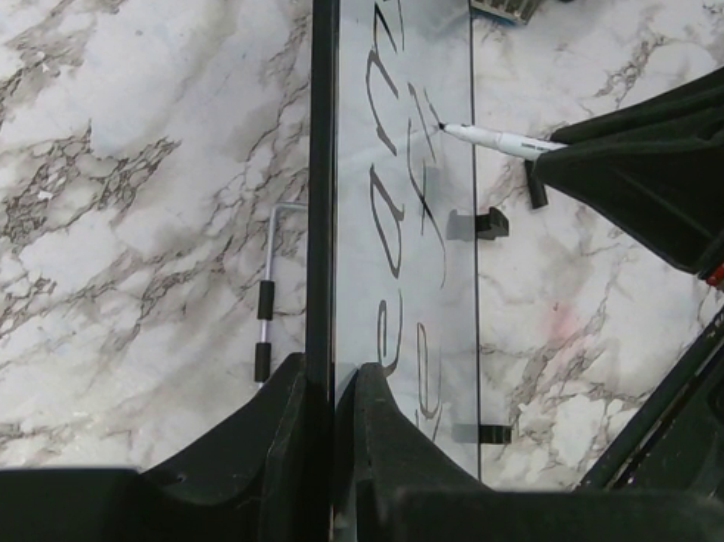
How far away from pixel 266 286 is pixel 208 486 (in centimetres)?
31.8

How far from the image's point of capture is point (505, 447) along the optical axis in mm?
417

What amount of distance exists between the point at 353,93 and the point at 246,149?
27.0 cm

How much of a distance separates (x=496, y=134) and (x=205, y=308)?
0.213m

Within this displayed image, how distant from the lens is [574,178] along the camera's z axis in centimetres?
25.4

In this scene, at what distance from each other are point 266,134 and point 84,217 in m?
0.133

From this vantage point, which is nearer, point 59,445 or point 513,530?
point 513,530

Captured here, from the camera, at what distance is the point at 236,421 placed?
9.9cm

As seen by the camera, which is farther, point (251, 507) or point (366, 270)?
point (366, 270)

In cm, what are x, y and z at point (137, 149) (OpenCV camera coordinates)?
(-14.9, -8.0, 38.4)

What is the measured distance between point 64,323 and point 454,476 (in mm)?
337

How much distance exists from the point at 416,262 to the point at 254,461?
0.473 ft

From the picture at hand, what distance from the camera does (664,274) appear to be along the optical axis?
0.484m

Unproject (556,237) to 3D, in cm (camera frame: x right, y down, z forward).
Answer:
(15.4, -2.6, 46.1)

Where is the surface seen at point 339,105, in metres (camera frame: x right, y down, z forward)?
(-0.005, -0.039, 0.139)

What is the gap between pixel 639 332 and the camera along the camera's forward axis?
0.467m

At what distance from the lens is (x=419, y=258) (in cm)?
22.4

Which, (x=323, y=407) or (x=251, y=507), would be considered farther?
(x=323, y=407)

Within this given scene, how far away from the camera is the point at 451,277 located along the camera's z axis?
306 millimetres

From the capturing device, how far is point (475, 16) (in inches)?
18.88

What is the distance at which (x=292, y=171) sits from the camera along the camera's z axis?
0.410m

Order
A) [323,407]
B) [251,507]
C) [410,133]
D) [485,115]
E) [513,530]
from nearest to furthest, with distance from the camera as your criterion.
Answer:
[513,530] → [251,507] → [323,407] → [410,133] → [485,115]

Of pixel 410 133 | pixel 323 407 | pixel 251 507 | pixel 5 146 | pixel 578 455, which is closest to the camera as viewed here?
pixel 251 507
